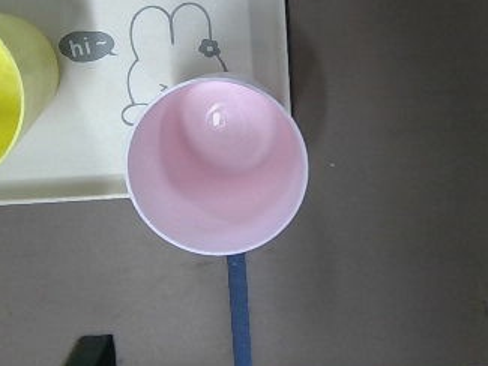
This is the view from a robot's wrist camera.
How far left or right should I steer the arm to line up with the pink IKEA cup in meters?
left: 0.047 m
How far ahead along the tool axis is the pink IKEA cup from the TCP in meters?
0.215 m
